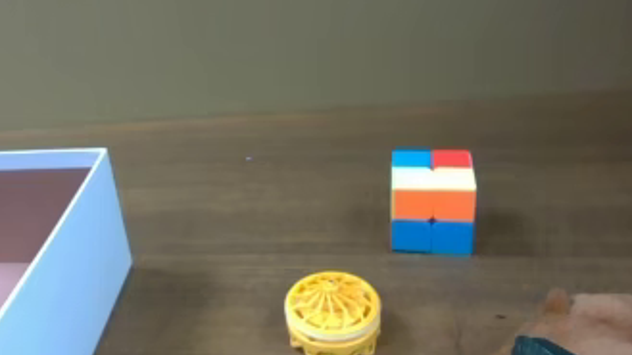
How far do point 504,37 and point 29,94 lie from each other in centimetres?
47.1

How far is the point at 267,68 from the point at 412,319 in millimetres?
316

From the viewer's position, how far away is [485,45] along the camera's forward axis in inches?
23.77

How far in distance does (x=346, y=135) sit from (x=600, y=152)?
19.8 centimetres

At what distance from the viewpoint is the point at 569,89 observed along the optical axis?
62.9 centimetres

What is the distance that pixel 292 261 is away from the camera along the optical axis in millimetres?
422

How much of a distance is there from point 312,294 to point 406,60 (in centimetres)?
32.0

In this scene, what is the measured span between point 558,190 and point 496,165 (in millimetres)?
50

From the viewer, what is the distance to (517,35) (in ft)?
1.967

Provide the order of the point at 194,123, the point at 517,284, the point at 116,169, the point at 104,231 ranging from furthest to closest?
the point at 194,123
the point at 116,169
the point at 517,284
the point at 104,231

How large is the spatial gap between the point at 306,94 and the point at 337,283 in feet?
0.972

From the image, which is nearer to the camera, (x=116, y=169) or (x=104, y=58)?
(x=116, y=169)

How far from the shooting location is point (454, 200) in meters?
0.406

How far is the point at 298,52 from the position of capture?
1.971 ft

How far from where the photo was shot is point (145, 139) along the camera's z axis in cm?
59.3

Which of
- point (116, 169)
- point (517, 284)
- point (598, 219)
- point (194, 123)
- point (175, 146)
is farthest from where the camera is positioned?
point (194, 123)

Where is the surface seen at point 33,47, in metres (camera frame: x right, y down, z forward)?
(-0.285, -0.132, 0.587)

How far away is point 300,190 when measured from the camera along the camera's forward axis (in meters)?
0.499

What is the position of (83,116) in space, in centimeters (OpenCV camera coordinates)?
(-24.6, -6.5, 62.9)

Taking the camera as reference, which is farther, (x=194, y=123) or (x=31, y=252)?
(x=194, y=123)

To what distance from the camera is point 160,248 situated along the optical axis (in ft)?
1.437

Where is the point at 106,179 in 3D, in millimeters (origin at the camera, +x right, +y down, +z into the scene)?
(-130, 2, 374)

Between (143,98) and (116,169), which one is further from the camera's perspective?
(143,98)
